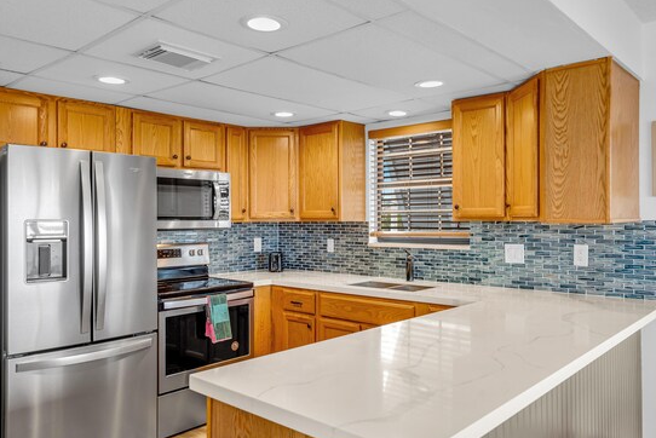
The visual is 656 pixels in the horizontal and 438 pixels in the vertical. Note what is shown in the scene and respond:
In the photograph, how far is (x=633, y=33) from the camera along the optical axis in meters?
2.57

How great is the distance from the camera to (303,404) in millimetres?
1256

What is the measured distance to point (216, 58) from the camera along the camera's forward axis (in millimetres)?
2488

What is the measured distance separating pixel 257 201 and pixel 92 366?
1.88m

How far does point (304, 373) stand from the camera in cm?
152

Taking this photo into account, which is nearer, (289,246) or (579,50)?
(579,50)

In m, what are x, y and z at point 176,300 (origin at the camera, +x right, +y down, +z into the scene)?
(-0.94, 0.51, 3.23)

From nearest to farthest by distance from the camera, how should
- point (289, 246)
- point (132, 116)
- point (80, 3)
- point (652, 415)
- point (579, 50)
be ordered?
point (80, 3)
point (579, 50)
point (652, 415)
point (132, 116)
point (289, 246)

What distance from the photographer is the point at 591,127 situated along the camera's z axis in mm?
2442

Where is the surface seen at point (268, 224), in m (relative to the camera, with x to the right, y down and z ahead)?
(-0.55, 0.05, 4.76)

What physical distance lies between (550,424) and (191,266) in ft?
9.59

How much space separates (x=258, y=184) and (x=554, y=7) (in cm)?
284

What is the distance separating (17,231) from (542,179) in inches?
104

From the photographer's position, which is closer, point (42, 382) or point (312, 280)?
point (42, 382)

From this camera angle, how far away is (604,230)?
285 cm

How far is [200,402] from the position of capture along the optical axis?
337 centimetres

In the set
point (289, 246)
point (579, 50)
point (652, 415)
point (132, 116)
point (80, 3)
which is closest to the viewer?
point (80, 3)

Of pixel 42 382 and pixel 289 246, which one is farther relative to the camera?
pixel 289 246

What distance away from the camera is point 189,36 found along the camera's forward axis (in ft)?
7.23

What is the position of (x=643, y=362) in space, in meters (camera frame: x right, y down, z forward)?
(1.71, 0.78, 2.74)

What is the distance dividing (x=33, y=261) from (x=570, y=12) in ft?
8.58

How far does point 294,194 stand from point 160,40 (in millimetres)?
2149

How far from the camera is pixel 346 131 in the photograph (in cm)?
405
